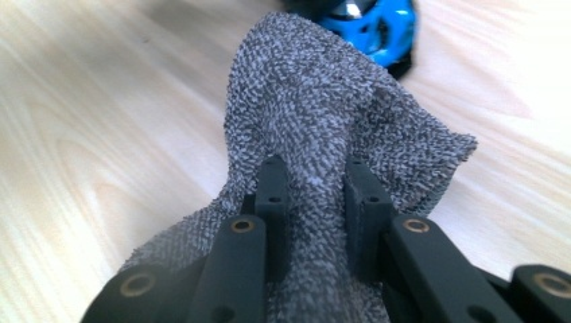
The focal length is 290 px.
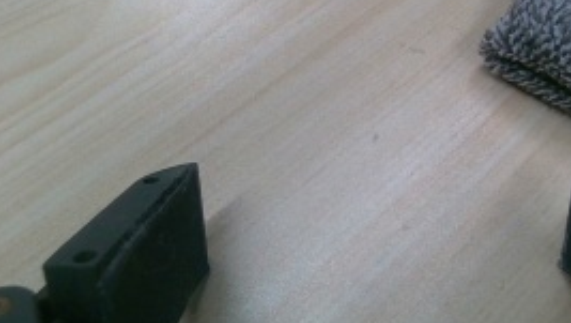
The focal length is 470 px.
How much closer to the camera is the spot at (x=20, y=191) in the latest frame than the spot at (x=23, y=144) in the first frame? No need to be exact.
51 mm
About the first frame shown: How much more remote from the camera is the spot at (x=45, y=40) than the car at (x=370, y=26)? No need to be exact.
57 mm
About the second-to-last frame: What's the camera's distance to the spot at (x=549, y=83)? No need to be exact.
146 mm
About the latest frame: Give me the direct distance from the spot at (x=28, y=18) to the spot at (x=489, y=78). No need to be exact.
139 mm
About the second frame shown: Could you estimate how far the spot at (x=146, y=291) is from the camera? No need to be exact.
72 mm
